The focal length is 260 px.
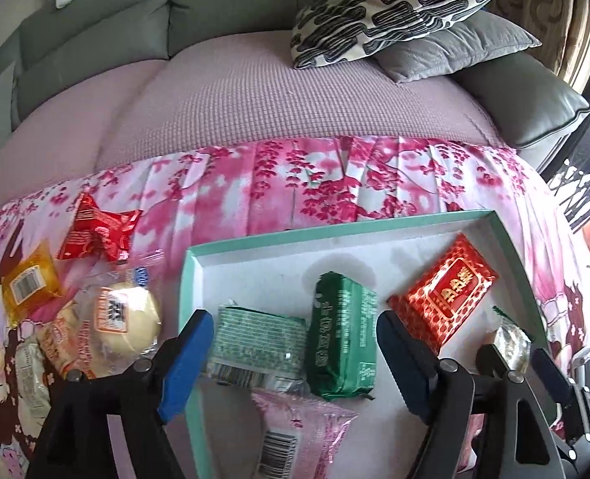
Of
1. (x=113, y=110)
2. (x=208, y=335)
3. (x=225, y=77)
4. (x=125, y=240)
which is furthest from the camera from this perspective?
(x=113, y=110)

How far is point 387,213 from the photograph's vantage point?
235mm

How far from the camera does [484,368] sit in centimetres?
12.0

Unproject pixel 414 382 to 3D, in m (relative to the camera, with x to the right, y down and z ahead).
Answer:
(0.041, 0.048, 0.071)

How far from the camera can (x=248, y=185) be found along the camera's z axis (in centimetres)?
24.7

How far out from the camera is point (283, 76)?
350 mm

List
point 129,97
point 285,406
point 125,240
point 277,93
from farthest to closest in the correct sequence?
1. point 129,97
2. point 277,93
3. point 125,240
4. point 285,406

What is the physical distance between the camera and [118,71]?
520 millimetres

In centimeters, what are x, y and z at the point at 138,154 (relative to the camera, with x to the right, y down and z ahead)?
(-22.2, -12.2, 30.3)

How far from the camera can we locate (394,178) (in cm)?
25.8

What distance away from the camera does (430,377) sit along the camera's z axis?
6.5 centimetres

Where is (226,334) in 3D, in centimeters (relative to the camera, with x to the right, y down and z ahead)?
(-4.4, 6.0, 15.1)

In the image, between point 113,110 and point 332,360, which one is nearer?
point 332,360

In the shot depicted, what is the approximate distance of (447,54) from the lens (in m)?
0.32

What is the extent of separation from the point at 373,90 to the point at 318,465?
44.3 cm

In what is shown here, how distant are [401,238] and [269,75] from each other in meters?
0.33

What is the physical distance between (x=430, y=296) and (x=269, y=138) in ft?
0.83

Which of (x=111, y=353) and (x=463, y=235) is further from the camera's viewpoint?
(x=463, y=235)

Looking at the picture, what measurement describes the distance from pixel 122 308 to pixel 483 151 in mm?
474

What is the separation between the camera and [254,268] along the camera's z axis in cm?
20.3

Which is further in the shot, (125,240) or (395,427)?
(125,240)

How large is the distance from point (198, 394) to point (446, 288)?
0.20 meters

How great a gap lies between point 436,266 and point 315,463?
175mm
